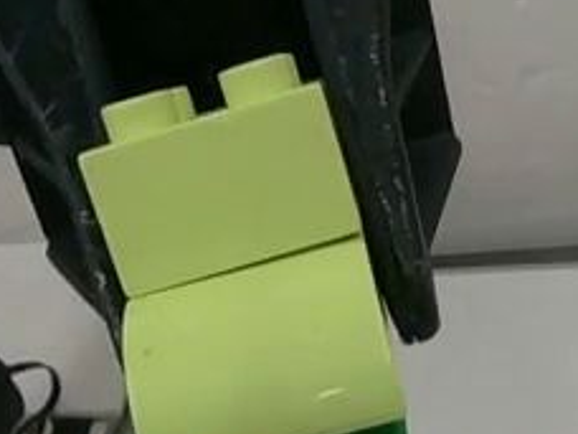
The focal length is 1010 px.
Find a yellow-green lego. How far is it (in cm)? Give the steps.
Position in the image: (201, 194)
Edges: (97, 211), (334, 138)
Apparent span = sqrt((334 - 97)^2 + (211 - 138)^2) = 248 px
Real span: about 3.1 cm
Depth = focal length * real span / apparent span = 1010 * 3.1 / 248 = 12.6 cm
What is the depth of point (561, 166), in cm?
74.6
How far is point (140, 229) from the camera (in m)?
0.125
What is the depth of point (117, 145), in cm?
12.4
